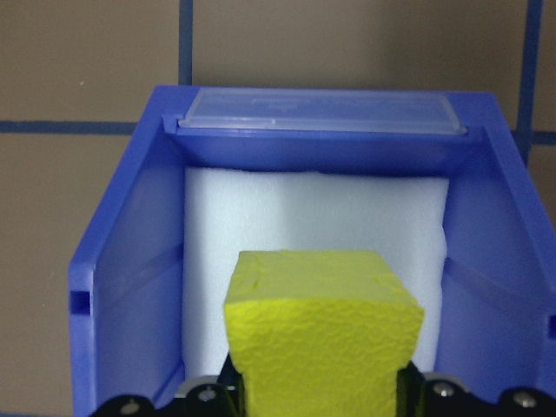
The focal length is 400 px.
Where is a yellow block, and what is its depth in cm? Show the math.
Pixel: (323, 323)
Edge pixels: (228, 333), (418, 333)
Size in pixels = 418 − 228 = 190 px
Physical size ≈ 5.8 cm
Depth = focal length × physical size ÷ size in pixels = 400 × 5.8 ÷ 190 = 12.2 cm
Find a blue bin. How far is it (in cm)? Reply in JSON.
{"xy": [497, 345], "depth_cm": 19.2}
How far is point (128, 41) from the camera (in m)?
0.289
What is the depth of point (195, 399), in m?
0.107
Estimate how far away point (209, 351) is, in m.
0.278
